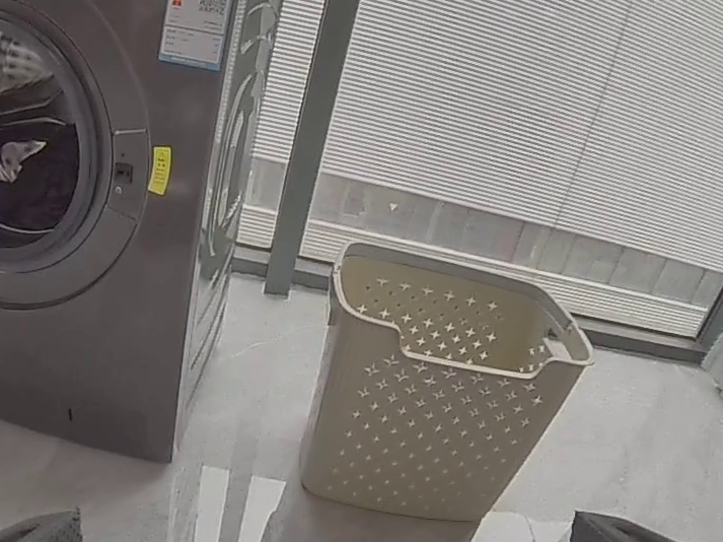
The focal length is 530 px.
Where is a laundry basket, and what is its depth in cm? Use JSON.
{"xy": [449, 364], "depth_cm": 65.7}
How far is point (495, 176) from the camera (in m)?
1.34
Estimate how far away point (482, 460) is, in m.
0.73
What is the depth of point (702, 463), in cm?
103.3
